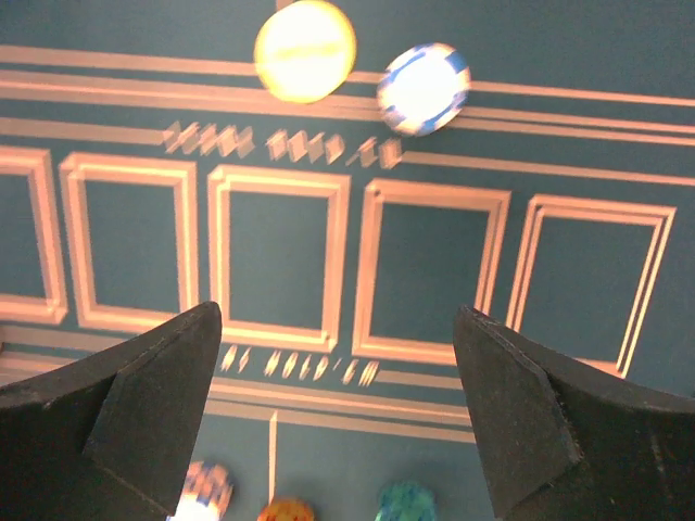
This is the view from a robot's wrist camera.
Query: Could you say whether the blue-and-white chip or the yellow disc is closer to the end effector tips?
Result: The blue-and-white chip
